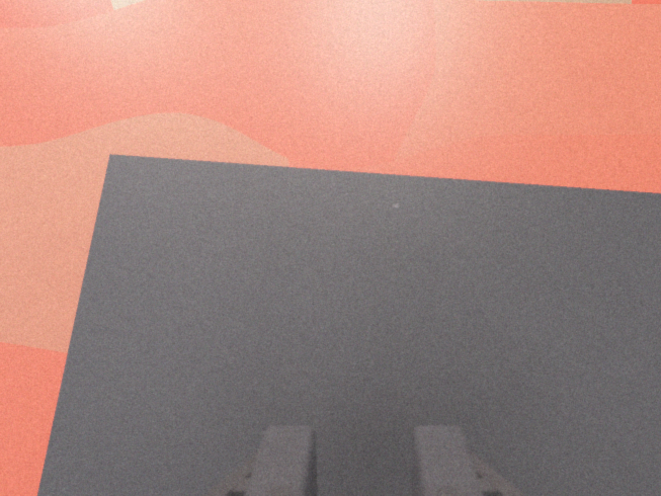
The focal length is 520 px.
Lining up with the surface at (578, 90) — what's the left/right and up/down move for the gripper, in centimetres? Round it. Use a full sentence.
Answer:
The alignment correction needed for the surface at (578, 90) in the gripper's frame is 5 centimetres right and 7 centimetres up.
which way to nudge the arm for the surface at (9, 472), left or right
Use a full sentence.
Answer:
In this image, the surface at (9, 472) sits on the gripper's left.
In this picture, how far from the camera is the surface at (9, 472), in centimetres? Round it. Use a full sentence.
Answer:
From where the picture was taken, the surface at (9, 472) is about 11 centimetres away.
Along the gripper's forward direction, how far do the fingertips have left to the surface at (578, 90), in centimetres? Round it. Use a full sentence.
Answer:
The surface at (578, 90) lies ahead of the gripper tips, along the gripper axis, by 5 centimetres.
